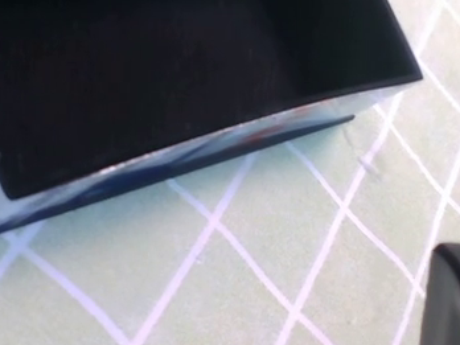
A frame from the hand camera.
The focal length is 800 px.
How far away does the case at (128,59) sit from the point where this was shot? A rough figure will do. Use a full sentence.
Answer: The case at (128,59) appears at a camera distance of 224 mm.
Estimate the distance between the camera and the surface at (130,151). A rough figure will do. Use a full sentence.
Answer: The camera is separated from the surface at (130,151) by 172 mm.
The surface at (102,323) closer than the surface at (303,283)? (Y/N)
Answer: Y
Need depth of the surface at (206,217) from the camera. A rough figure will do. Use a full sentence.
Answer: The surface at (206,217) lies at roughly 229 mm from the camera.
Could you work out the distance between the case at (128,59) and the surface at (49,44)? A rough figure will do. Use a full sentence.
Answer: The 3D distance between the case at (128,59) and the surface at (49,44) comes to 25 mm.
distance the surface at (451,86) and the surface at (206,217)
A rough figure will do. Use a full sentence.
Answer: The real-world distance between the surface at (451,86) and the surface at (206,217) is approximately 160 mm.
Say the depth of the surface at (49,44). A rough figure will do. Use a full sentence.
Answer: Looking through the camera, the surface at (49,44) is about 209 mm away.
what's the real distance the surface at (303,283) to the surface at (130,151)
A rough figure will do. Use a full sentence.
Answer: From the surface at (303,283) to the surface at (130,151) it is 95 mm.
